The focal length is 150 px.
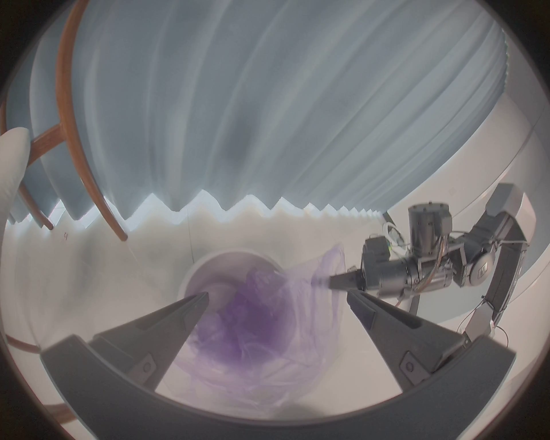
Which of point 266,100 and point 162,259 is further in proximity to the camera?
point 162,259

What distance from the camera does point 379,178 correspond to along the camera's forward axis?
820 mm

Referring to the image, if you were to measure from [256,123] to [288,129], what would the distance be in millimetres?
154

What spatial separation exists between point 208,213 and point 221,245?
14.1cm

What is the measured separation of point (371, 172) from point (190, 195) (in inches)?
35.79

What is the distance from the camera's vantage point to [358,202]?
3.582ft

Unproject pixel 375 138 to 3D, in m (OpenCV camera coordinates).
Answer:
(0.402, -0.326, 0.471)

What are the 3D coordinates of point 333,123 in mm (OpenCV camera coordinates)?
(184, -302, 396)

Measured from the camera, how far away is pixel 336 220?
1.022m

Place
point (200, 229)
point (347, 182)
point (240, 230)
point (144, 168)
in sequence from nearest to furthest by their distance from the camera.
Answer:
point (144, 168) < point (200, 229) < point (240, 230) < point (347, 182)

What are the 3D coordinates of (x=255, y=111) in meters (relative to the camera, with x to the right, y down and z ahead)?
(-0.046, -0.273, 0.319)

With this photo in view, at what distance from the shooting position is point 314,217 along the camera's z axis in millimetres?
906

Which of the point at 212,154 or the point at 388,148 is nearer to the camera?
the point at 212,154

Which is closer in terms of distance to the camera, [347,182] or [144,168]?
[144,168]

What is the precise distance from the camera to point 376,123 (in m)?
0.433

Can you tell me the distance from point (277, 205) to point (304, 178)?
20.8 centimetres

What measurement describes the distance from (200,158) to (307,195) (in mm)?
529

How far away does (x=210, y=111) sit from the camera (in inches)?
11.29

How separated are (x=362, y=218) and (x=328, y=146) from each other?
1006 millimetres

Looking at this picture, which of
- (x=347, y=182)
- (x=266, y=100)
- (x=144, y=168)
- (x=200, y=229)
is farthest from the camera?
(x=347, y=182)

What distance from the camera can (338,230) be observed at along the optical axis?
3.167ft

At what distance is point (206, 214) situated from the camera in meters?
0.557

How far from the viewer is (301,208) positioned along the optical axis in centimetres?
82.6
